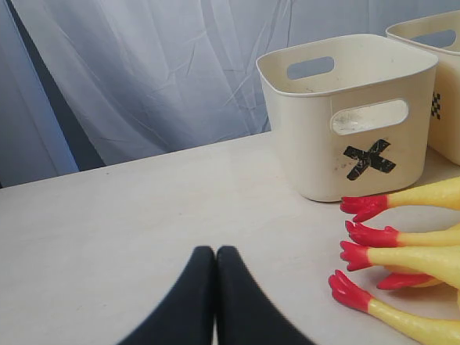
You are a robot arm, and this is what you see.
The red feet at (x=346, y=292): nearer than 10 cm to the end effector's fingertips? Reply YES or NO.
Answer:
NO
